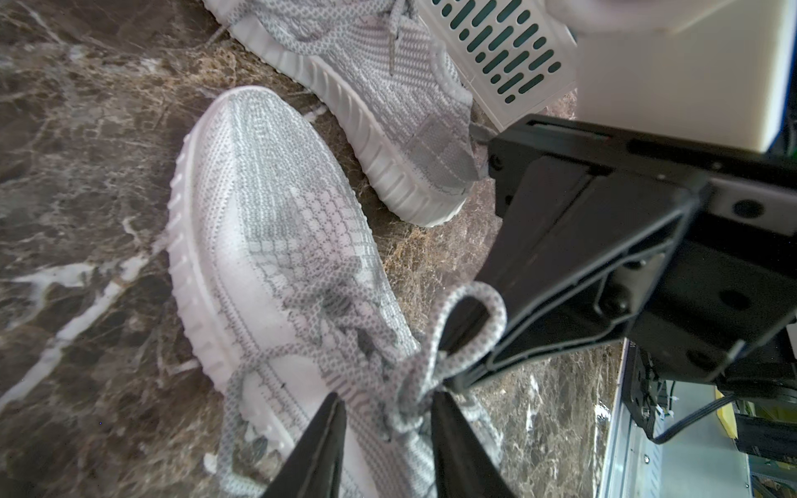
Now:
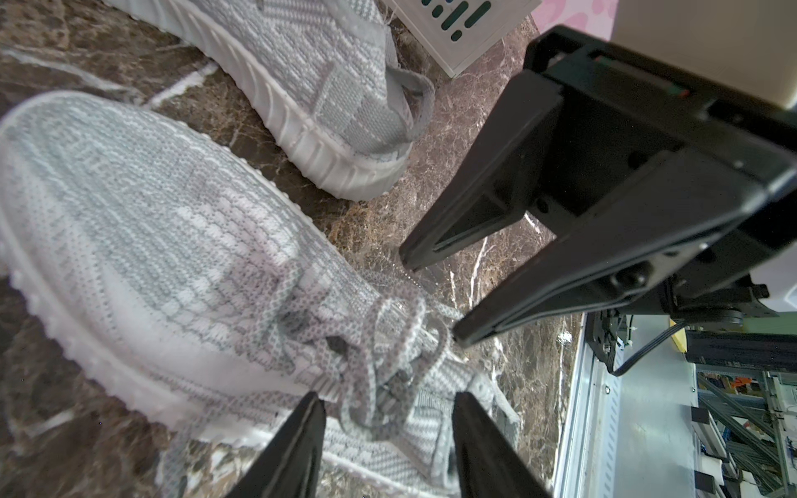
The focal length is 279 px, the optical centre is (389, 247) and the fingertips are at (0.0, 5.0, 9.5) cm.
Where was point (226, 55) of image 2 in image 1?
[340, 102]
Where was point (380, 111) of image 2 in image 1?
[460, 153]
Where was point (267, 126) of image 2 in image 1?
[358, 157]
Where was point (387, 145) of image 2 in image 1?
[460, 181]
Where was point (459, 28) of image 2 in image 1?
[513, 93]
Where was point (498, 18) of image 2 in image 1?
[548, 88]
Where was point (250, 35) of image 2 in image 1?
[370, 90]
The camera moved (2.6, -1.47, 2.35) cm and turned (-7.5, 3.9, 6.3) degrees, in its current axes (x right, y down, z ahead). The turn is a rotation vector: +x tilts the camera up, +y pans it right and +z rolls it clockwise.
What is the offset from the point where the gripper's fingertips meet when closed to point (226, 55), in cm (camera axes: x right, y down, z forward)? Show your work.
Same point in image 1: (340, 102)
Lens distortion: small
Without the rotation = (340, 102) rotated by (7.5, -3.9, -6.3) degrees = (296, 57)
Disparity in x = 296 − 226 = 70 px
Pixels from centre = 296 − 389 = -93 px
Depth = (focal length × move right − pixels from centre × move ahead) / disparity = (279 × 2.6 − (-93) × 2.35) / 70 = (725.4 − (-218.55)) / 70 = 943.95 / 70 = 13.5 cm
Right of the camera ≈ -7.9 cm
Down from the camera ≈ -8.7 cm
Offset = (right, down, depth) − fingertips = (-7.9, -8.7, 13.5) − (0.0, 5.0, 9.5) = (-7.9, -13.7, 4.0) cm
Is that point where the fingertips would close? no
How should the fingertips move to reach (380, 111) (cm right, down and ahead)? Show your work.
Same point in image 1: (460, 153)
Lens distortion: small
Without the rotation = (460, 153) rotated by (7.5, -3.9, -6.3) degrees = (430, 105)
Disparity in x = 430 − 380 = 50 px
Pixels from centre = 430 − 389 = 41 px
Depth = (focal length × move right − pixels from centre × move ahead) / disparity = (279 × 2.6 − 41 × 2.35) / 50 = (725.4 − 96.35) / 50 = 629.05 / 50 = 12.6 cm
Right of the camera ≈ -0.4 cm
Down from the camera ≈ -5.8 cm
Offset = (right, down, depth) − fingertips = (-0.4, -5.8, 12.6) − (0.0, 5.0, 9.5) = (-0.4, -10.8, 3.1) cm
Is that point where the fingertips would close? no
